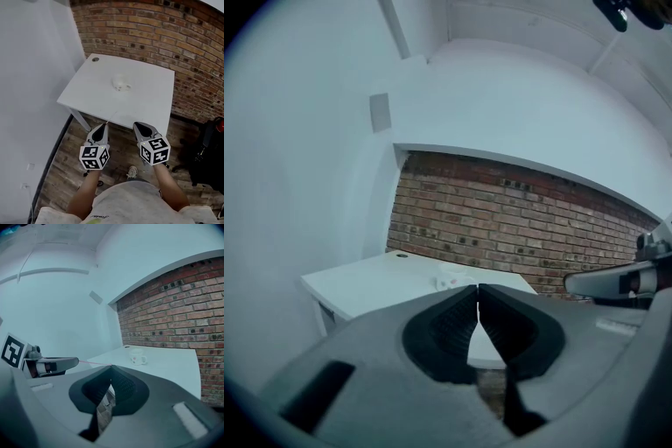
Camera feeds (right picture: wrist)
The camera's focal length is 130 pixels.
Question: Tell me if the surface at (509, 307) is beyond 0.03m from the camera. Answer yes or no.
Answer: yes

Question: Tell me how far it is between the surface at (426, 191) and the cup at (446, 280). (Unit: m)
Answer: Close to 0.599m.

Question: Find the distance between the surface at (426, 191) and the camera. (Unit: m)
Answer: Looks like 0.842m.

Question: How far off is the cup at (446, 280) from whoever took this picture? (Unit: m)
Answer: I'd say 0.409m.

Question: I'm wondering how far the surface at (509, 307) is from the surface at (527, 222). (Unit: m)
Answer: 0.794m or so.

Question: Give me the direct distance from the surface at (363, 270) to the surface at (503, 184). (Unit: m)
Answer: About 0.848m apart.

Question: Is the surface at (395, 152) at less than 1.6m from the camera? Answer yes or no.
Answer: yes

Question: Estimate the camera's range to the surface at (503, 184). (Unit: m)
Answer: That's 0.755m.

